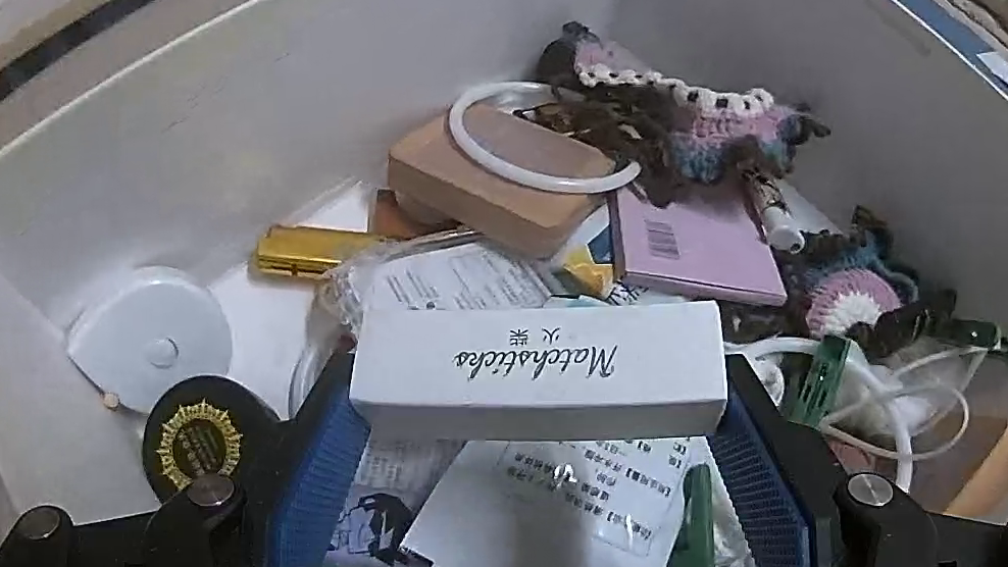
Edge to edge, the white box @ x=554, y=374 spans 0.9 in.
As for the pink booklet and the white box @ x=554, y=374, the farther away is the pink booklet.
